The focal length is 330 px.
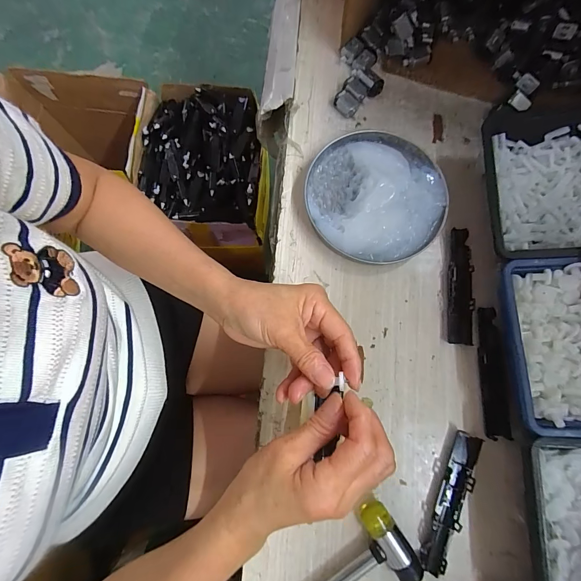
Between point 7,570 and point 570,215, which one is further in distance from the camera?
point 570,215

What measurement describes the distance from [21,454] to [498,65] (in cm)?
56.2

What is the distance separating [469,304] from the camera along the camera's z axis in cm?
33.1

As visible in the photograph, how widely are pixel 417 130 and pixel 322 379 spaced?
12.10 inches

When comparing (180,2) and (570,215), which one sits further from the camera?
(180,2)

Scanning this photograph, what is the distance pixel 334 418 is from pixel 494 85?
1.382ft

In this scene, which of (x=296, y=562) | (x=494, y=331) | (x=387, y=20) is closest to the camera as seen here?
(x=296, y=562)

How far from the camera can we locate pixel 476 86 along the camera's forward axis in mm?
389

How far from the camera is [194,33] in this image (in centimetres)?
122.1

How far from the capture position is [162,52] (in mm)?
1211

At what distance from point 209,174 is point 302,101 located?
0.318 m

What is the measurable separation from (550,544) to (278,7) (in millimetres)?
625

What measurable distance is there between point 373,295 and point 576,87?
323 mm

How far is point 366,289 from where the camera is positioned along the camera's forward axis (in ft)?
1.118

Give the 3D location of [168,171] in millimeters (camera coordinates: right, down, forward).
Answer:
(-245, -239, 662)

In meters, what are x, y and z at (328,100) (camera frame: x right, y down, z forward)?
(0.044, -0.217, 0.379)

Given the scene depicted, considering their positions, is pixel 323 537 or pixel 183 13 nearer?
pixel 323 537

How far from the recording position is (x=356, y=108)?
37.0 cm

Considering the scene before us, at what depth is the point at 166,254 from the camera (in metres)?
0.285

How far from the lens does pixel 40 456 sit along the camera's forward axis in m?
0.202

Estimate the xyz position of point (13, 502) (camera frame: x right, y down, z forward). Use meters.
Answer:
(-0.158, 0.121, 0.189)

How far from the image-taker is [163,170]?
26.23 inches

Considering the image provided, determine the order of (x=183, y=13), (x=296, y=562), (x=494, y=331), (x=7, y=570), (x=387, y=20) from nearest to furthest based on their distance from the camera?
(x=7, y=570), (x=296, y=562), (x=494, y=331), (x=387, y=20), (x=183, y=13)
